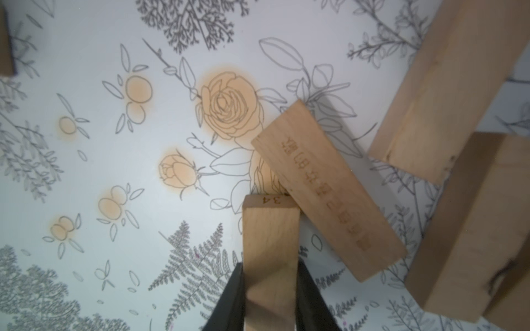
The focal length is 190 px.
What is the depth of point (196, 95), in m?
0.087
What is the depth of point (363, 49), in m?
0.078
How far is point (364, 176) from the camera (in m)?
0.088
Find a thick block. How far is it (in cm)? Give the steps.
Location: (271, 213)
Opposite edges: (243, 263), (297, 263)
Span in the image = 297 - 243 = 54 px
True span ≈ 2.4 cm
Distance = focal length · true span / span in the image = 190 · 2.4 / 54 = 8.4 cm
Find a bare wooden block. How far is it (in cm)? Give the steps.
Location: (293, 145)
Opposite edges: (304, 212), (354, 175)
Span in the image = √((354 - 304)² + (212 - 175)²) = 62 px
True span ≈ 2.4 cm
Distance = focal length · true span / span in the image = 190 · 2.4 / 62 = 7.4 cm
